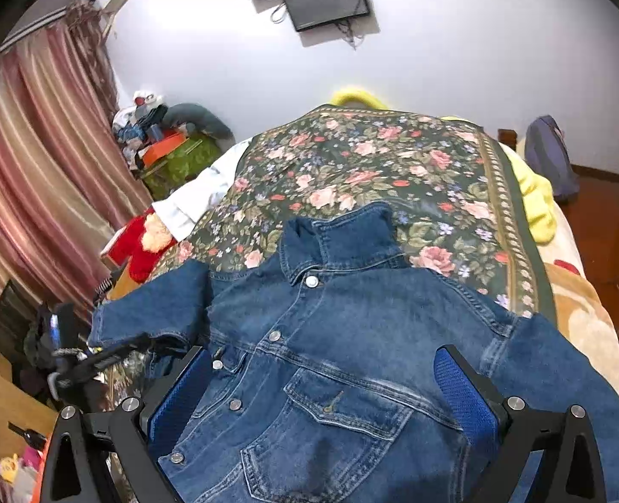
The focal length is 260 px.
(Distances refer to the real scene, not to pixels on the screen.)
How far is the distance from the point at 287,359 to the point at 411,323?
147 millimetres

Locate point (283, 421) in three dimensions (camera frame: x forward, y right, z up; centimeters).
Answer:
(22.9, -2.9, -17.4)

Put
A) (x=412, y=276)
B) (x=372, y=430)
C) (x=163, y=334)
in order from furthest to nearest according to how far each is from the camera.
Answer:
1. (x=163, y=334)
2. (x=412, y=276)
3. (x=372, y=430)

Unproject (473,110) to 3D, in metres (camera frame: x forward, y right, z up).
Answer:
(1.092, 0.888, 0.801)

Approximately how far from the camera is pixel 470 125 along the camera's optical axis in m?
0.563

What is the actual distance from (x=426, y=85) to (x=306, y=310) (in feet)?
4.538

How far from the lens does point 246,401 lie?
26.6 cm

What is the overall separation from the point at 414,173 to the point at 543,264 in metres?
0.279

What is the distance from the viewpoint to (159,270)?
535 millimetres

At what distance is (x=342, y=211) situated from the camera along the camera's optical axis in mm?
421

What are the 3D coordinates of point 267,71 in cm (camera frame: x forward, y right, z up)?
(128.8, -25.9, 107.7)

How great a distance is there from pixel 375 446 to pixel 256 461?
4.22 inches

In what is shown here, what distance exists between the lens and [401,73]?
1.103 meters

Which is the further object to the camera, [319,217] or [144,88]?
[144,88]

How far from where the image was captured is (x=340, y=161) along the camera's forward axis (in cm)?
64.5

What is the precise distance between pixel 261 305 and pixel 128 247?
0.546 m

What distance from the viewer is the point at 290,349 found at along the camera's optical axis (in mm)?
297

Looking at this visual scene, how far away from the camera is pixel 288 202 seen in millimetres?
503

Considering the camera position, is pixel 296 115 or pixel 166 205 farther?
pixel 296 115

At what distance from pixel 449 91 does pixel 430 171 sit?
3.580 ft

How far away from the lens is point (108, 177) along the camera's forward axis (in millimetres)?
1393

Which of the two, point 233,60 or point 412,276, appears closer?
point 412,276

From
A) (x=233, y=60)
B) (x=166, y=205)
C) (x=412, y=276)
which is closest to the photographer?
(x=412, y=276)
